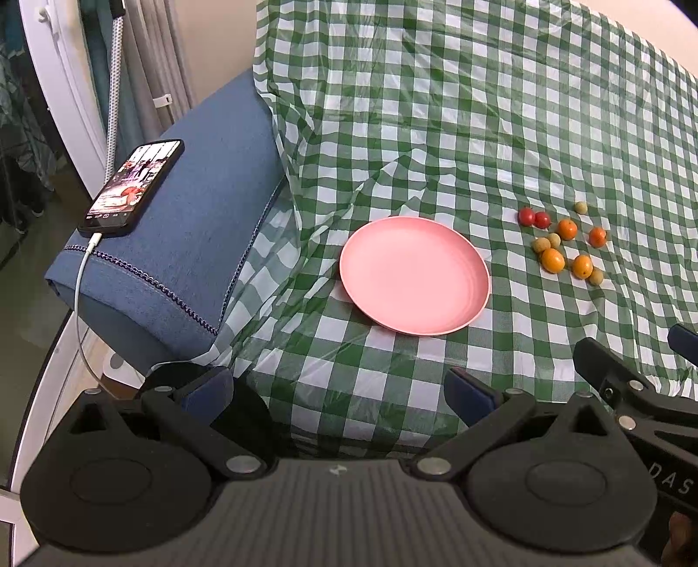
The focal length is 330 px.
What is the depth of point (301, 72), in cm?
53.4
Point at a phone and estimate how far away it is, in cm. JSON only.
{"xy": [122, 199], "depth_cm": 27.1}
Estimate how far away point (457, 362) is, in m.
0.36
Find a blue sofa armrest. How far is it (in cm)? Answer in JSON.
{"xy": [156, 286], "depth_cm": 25.8}
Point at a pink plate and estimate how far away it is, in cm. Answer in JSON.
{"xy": [410, 272], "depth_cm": 42.9}
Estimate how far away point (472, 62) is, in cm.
51.5
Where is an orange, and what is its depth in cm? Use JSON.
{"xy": [551, 258], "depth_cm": 42.4}
